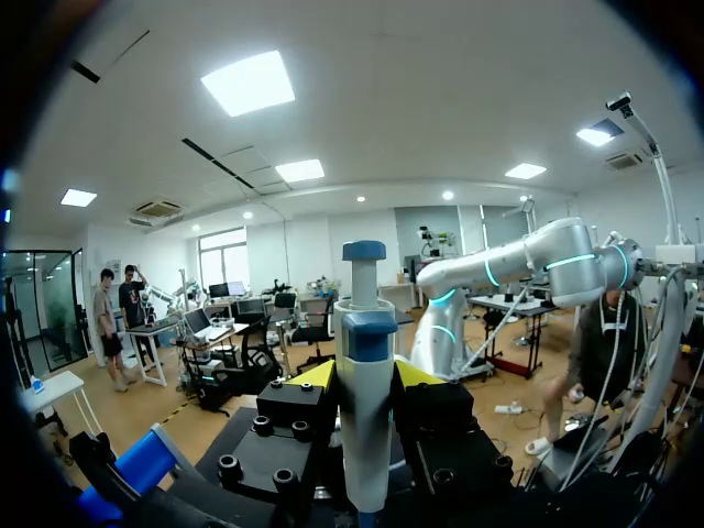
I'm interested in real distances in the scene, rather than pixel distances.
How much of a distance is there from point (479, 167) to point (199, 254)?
6.70 m

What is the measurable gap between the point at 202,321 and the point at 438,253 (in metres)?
2.55

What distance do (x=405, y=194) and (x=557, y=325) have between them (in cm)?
372.4

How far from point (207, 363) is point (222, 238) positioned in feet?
13.23

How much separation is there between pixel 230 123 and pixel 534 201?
489.9cm

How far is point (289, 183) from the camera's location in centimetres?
341.7

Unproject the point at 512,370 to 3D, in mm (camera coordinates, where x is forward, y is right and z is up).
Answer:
(1953, 1562, -998)

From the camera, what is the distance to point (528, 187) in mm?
3778

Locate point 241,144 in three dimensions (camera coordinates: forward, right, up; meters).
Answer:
(1.946, -1.292, 1.386)

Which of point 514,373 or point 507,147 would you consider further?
point 507,147

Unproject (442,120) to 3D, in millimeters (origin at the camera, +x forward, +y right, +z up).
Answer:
(1955, 829, 1625)

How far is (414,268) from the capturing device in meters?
5.28

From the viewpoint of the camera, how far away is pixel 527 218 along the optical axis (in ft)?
17.62

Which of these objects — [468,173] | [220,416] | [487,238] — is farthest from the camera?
[487,238]

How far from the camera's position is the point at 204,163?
6.704ft

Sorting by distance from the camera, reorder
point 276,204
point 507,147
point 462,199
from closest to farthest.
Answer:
point 507,147, point 276,204, point 462,199

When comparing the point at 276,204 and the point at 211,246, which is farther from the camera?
the point at 211,246

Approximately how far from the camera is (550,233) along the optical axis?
0.37m

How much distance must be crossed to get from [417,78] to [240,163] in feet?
7.20

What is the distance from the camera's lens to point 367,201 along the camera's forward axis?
4.69m

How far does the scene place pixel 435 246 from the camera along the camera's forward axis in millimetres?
2372

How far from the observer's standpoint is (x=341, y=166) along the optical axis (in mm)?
3079

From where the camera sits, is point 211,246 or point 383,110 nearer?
point 383,110
